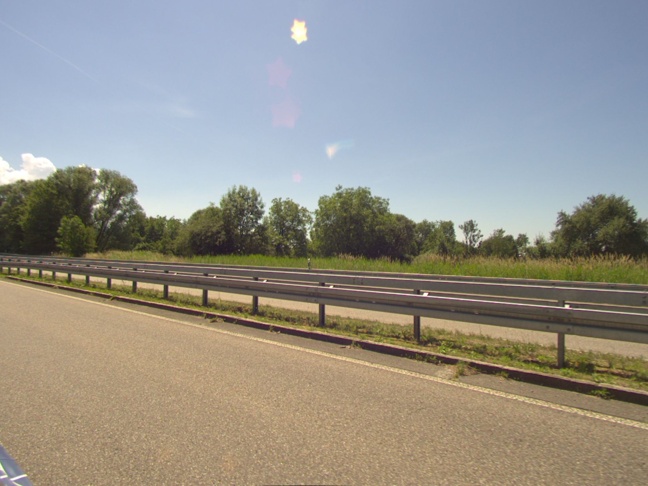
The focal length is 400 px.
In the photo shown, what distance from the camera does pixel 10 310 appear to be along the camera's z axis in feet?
31.2

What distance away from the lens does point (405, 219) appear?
57695 mm

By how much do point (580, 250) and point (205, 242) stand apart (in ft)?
160

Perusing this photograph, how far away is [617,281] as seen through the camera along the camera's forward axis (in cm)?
1832

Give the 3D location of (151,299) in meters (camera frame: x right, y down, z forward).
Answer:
(-5.03, 1.58, 11.58)

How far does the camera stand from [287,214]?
242 feet

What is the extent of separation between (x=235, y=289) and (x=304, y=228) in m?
63.8

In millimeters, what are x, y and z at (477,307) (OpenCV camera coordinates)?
(2067, 844, 5551)

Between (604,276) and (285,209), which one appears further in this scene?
(285,209)

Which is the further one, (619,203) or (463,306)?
(619,203)

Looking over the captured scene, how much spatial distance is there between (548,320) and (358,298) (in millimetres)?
2816

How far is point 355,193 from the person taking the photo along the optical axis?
198 feet

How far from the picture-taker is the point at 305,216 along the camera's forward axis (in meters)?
74.0

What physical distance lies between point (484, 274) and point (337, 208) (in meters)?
37.5

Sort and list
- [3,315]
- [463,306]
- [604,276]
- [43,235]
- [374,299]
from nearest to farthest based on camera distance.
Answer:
[463,306], [374,299], [3,315], [604,276], [43,235]

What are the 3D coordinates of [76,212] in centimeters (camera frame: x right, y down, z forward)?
(-4543, -555, 7209)

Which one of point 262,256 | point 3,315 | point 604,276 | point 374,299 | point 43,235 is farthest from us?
point 43,235

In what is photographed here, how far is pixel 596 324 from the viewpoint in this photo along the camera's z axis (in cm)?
479

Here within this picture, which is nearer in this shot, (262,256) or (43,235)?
(262,256)

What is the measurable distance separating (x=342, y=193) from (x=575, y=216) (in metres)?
35.3

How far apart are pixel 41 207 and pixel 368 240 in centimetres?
5625

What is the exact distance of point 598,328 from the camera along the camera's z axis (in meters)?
4.73

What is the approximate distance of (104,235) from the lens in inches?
3060
